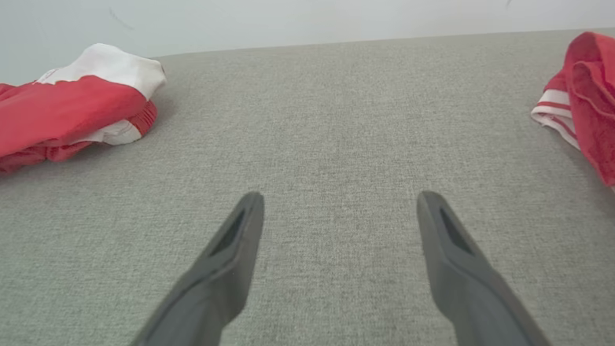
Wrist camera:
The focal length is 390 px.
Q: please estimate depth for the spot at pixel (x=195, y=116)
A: 319 mm
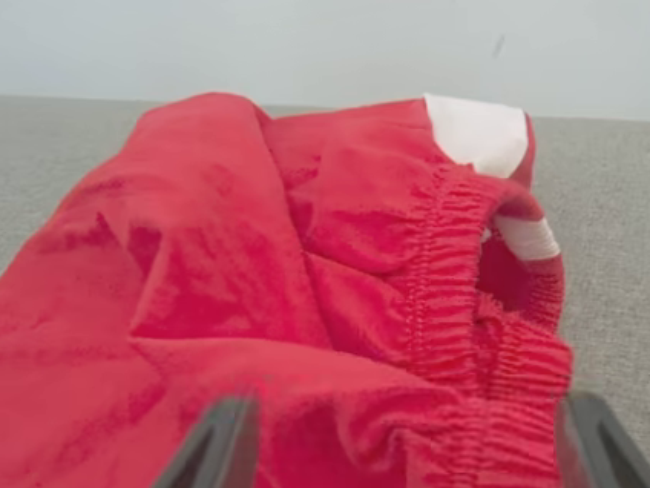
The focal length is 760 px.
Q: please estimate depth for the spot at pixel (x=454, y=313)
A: 166 mm
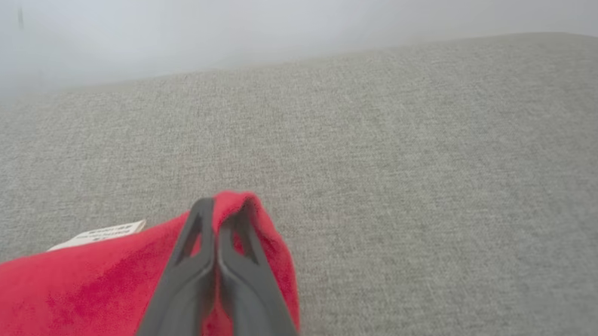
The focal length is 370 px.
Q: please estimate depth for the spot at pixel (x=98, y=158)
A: 177 mm
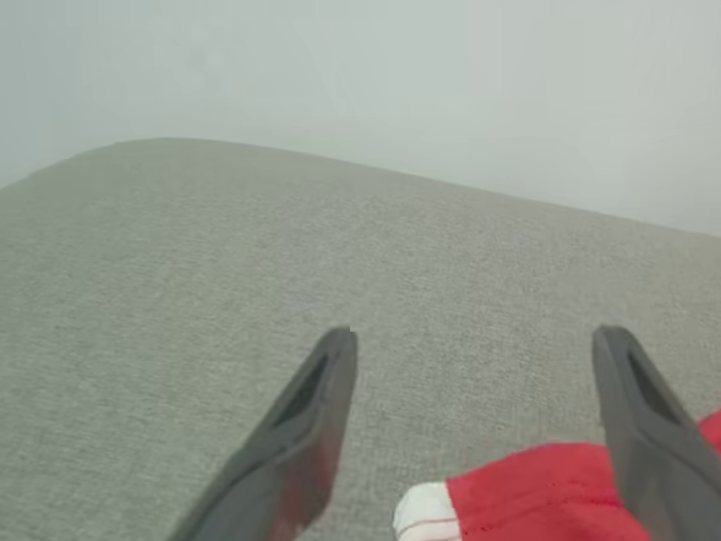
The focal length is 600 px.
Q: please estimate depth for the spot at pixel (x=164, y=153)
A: 453 mm
